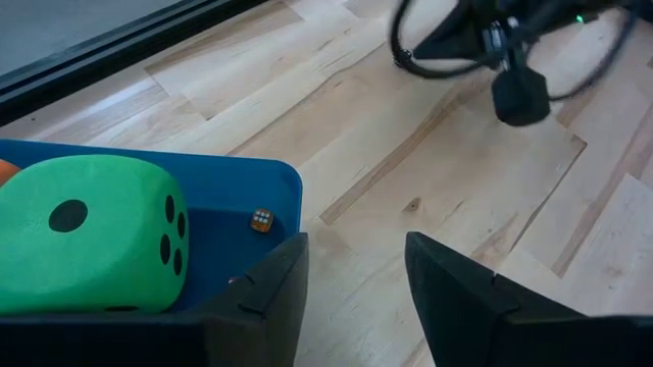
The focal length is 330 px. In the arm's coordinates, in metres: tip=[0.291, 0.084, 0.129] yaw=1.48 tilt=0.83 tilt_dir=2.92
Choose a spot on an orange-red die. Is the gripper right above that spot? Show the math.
Orange-red die: pixel (261, 218)
Going straight down, the gripper lands at: (317, 302)
Offset right in the picture ≈ -0.044 m
Offset up in the picture ≈ 0.057 m
Picture right, in the arm's axes = (cos(yaw), sin(yaw)) = (cos(1.48), sin(1.48)) = (0.091, 0.996)
Picture up, in the arm's axes = (-sin(yaw), cos(yaw)) = (-0.996, 0.091)
Move = offset right × picture right + offset up × picture up = -0.044 × (0.091, 0.996) + 0.057 × (-0.996, 0.091) = (-0.061, -0.039) m
Target = tip + move = (0.291, 0.084) + (-0.061, -0.039) = (0.230, 0.045) m
Length of the move = √((-0.061)² + (-0.039)²) = 0.072 m
Lined up (within 0.02 m)? 0.072 ≥ 0.02, so no
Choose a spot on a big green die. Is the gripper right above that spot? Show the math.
Big green die: pixel (94, 214)
Going straight down, the gripper lands at: (317, 302)
Offset right in the picture ≈ -0.121 m
Offset up in the picture ≈ 0.030 m
Picture right, in the arm's axes = (cos(yaw), sin(yaw)) = (cos(1.48), sin(1.48)) = (0.091, 0.996)
Picture up, in the arm's axes = (-sin(yaw), cos(yaw)) = (-0.996, 0.091)
Move = offset right × picture right + offset up × picture up = -0.121 × (0.091, 0.996) + 0.030 × (-0.996, 0.091) = (-0.041, -0.118) m
Target = tip + move = (0.291, 0.084) + (-0.041, -0.118) = (0.250, -0.034) m
Length of the move = √((-0.041)² + (-0.118)²) = 0.125 m
Lined up (within 0.02 m)? 0.125 ≥ 0.02, so no
